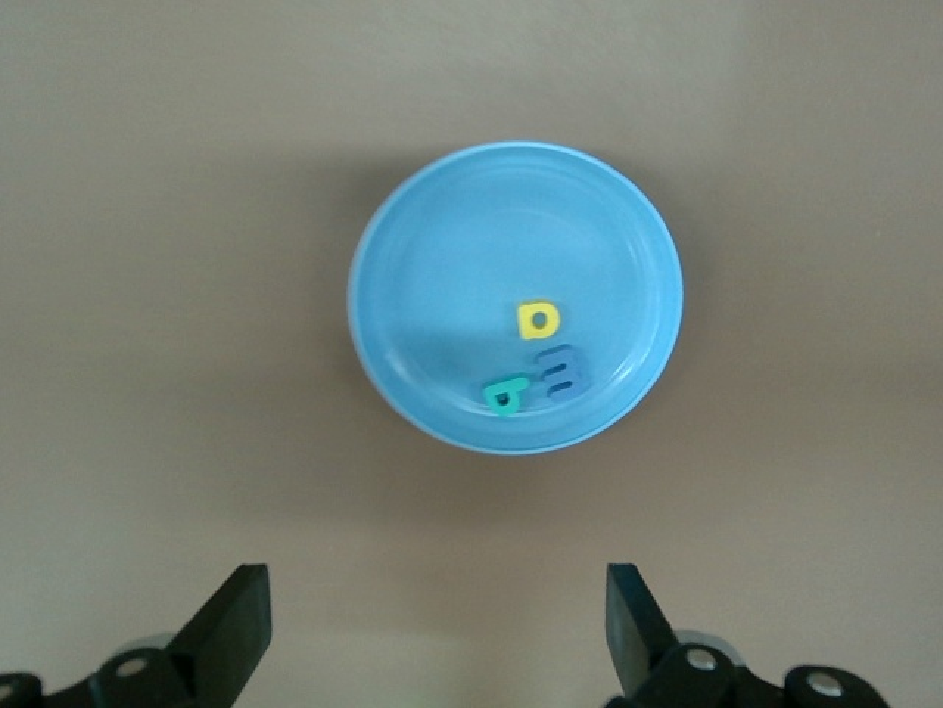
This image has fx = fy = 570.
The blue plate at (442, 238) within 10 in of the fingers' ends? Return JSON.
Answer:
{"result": true}
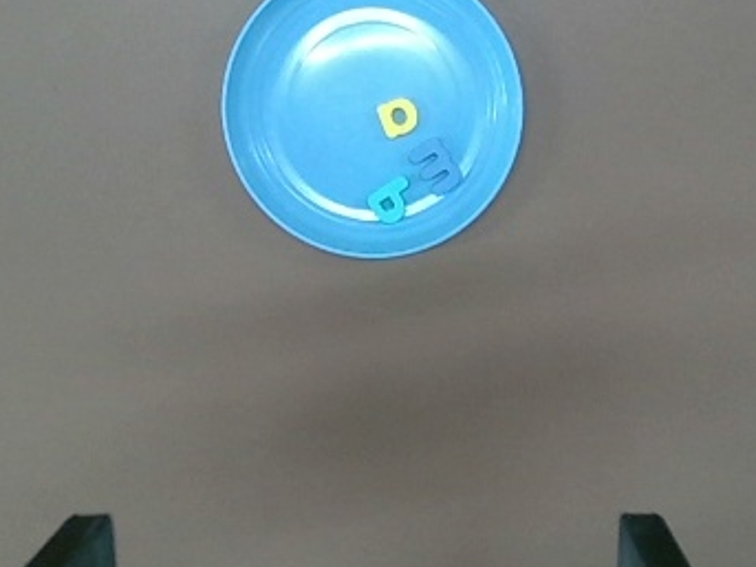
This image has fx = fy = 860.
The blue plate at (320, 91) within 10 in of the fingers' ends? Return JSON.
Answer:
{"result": false}
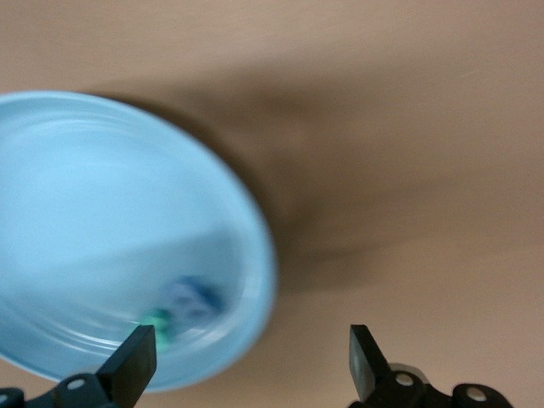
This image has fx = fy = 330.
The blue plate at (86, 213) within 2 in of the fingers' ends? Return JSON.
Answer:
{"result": false}
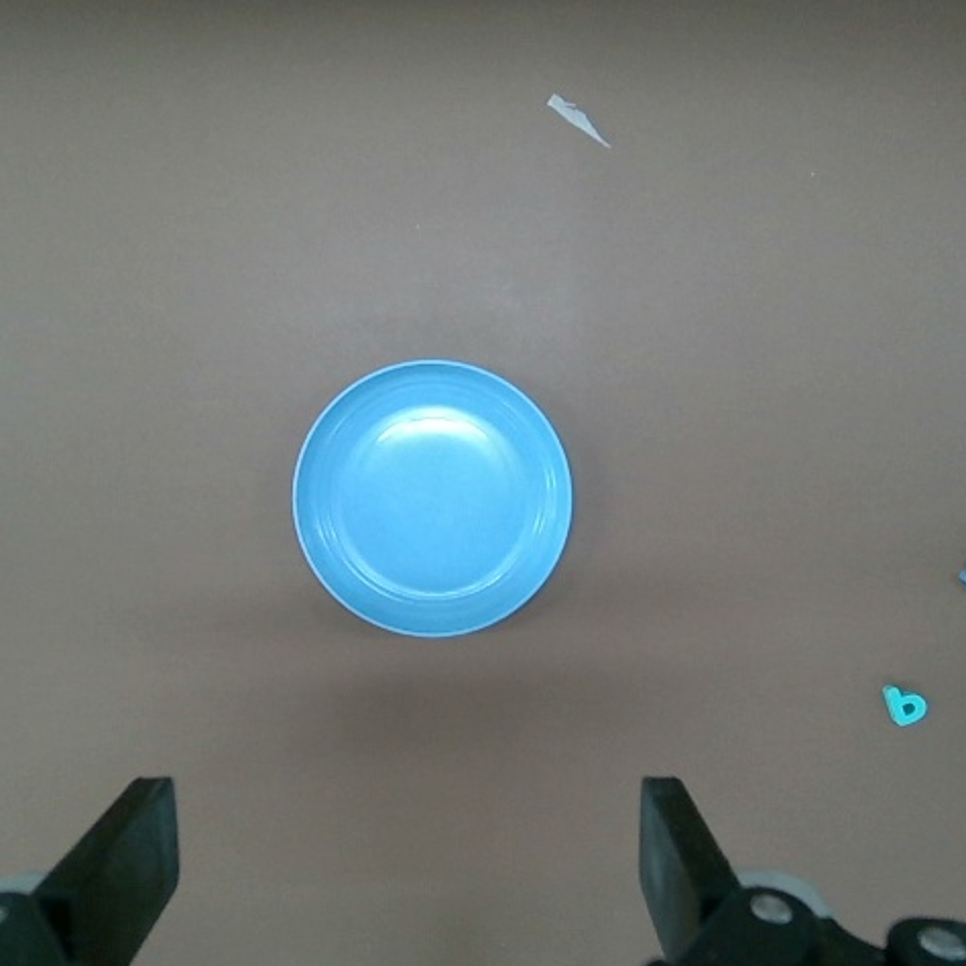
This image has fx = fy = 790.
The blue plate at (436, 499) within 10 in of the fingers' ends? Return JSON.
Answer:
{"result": false}
